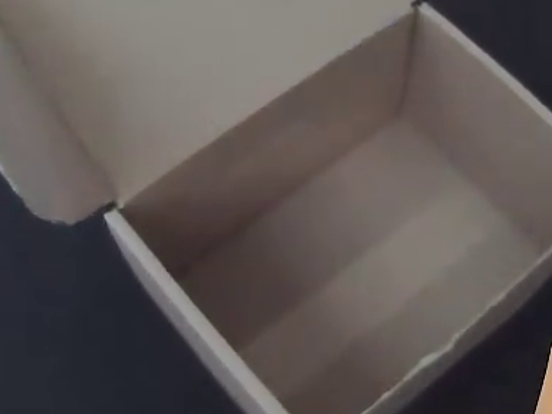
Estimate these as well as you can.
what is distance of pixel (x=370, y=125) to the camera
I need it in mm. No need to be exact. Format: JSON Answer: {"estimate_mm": 415}
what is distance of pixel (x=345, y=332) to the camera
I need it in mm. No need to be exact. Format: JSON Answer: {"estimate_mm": 374}
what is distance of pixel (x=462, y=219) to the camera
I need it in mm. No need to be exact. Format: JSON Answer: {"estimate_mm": 400}
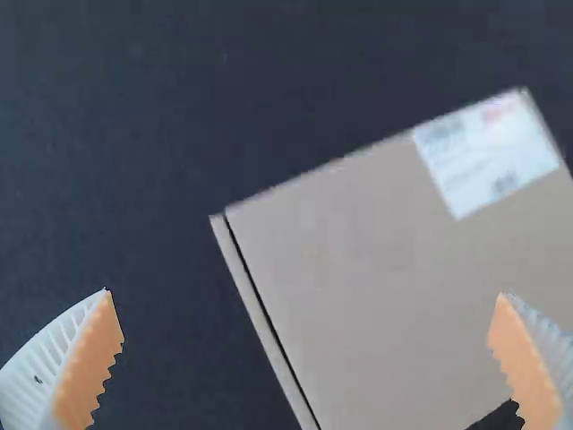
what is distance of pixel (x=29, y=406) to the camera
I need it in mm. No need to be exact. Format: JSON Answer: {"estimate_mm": 78}
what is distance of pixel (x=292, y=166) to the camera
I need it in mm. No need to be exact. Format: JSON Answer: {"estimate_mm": 319}
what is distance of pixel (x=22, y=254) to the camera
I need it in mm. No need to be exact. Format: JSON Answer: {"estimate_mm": 293}
